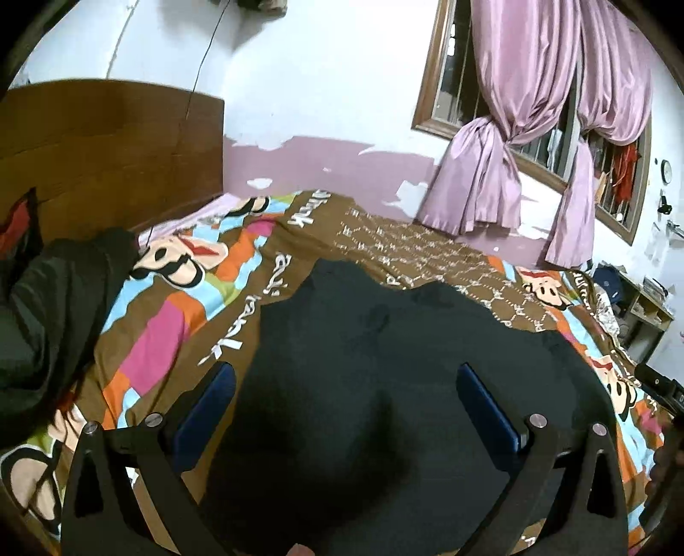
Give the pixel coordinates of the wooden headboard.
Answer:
(107, 145)

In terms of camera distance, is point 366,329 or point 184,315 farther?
point 184,315

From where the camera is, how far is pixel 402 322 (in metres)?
0.234

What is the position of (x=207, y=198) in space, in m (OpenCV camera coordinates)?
(-0.608, -0.397, 1.006)

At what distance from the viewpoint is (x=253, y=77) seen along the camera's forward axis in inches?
34.78

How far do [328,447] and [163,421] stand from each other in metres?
0.113

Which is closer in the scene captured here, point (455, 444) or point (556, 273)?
point (455, 444)

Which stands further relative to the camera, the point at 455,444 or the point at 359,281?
the point at 359,281

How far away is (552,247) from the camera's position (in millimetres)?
1051

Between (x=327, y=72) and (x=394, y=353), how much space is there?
1.214 metres

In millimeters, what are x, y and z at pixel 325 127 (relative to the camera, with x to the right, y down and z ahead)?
(-80, -708, 1000)

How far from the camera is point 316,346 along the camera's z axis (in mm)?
198

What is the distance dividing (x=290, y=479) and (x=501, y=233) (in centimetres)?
134.3

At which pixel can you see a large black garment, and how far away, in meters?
[385,368], 0.189 meters

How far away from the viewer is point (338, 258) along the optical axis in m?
0.579

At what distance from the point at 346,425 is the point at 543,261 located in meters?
1.475

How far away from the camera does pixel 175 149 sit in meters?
0.697

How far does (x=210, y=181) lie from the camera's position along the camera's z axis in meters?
0.996

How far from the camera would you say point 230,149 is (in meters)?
1.063
